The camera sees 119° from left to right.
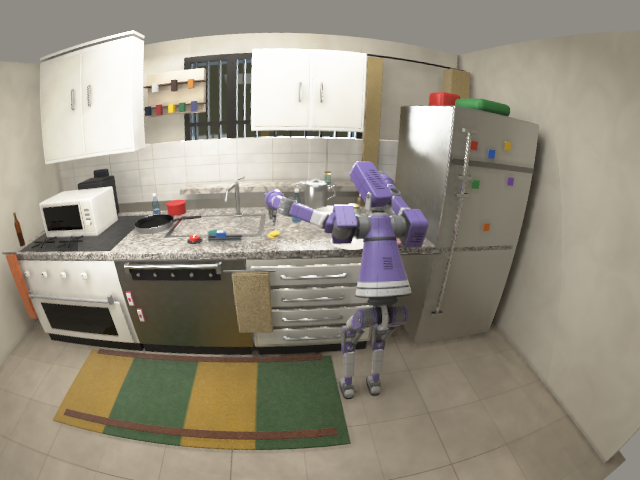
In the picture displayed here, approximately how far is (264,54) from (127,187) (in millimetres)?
2035

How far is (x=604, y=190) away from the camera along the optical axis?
136.1 centimetres

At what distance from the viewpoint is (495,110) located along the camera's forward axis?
1.820 metres

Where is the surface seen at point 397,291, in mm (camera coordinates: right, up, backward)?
(364, -242, -1404)

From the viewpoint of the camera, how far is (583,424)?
1.324m

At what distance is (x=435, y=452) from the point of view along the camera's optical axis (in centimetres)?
145.3

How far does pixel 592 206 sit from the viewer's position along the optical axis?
1476mm

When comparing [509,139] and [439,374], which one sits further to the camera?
[439,374]

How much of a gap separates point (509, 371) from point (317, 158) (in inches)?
103.67

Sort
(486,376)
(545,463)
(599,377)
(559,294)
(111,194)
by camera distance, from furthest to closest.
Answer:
(111,194), (486,376), (559,294), (599,377), (545,463)

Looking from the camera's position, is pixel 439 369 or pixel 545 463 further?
pixel 439 369

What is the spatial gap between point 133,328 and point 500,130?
3.034 metres

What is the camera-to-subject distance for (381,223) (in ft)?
4.979

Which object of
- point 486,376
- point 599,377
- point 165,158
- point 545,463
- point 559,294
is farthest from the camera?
point 165,158

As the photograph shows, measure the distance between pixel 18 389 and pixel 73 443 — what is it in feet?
2.821

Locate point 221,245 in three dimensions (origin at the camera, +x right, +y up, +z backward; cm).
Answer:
(-64.7, -3.6, -195.8)

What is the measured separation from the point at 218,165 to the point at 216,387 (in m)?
2.059

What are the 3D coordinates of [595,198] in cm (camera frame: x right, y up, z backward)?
(180.9, 27.3, -144.5)

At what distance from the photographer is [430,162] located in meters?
2.063

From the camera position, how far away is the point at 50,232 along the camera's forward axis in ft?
6.317

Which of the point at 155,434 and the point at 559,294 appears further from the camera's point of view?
the point at 559,294

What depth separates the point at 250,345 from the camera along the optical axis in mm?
2186

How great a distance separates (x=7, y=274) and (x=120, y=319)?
4.760 feet
